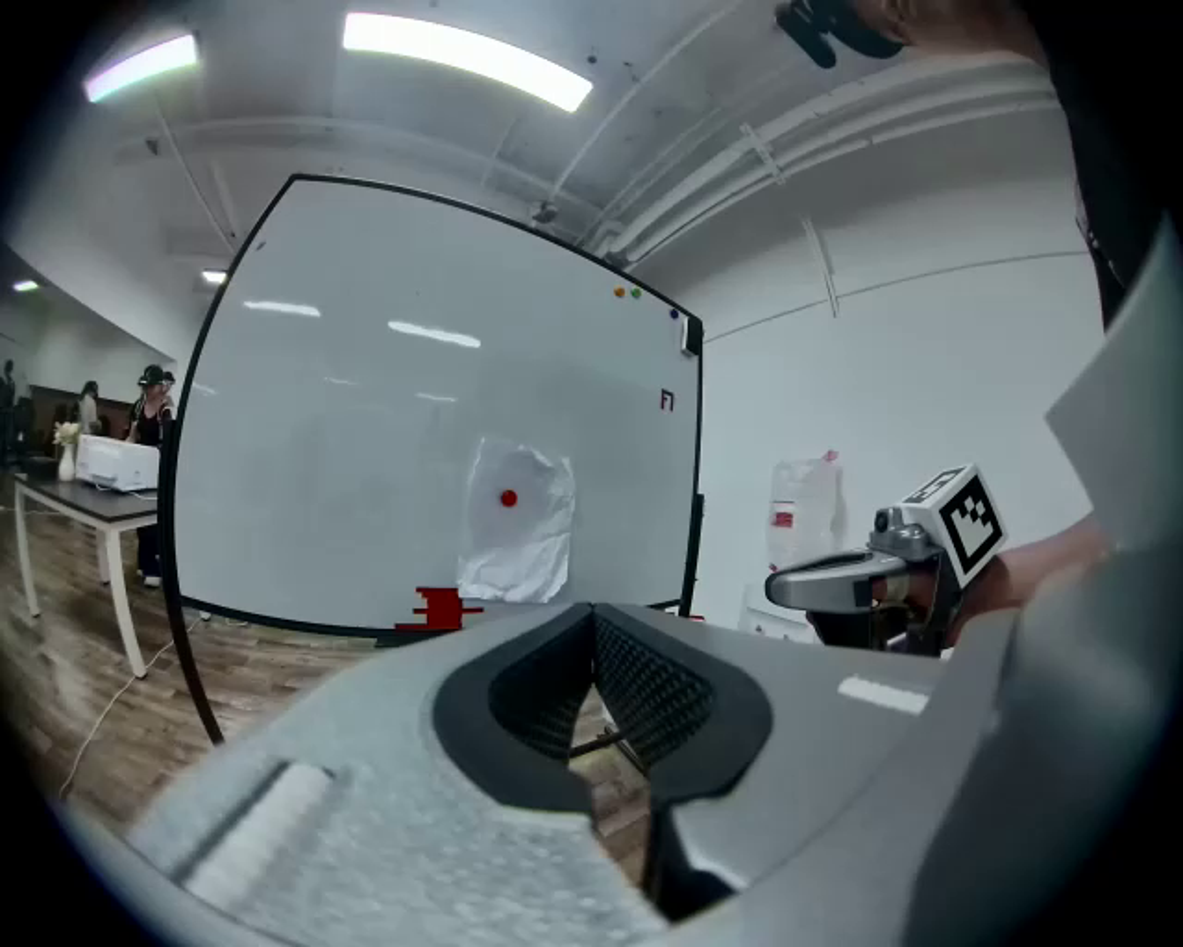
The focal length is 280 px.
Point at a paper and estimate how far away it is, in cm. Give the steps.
Position in the image: (518, 518)
Edges: (509, 601), (527, 447)
Apparent span = √((527 - 509)² + (601 - 447)²) = 155 px
Actual span ≈ 29.9 cm
Distance from the camera = focal length · actual span / apparent span = 280 · 29.9 / 155 = 54.0 cm
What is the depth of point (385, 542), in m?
0.409
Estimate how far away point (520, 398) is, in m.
0.539
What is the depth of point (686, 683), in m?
0.055
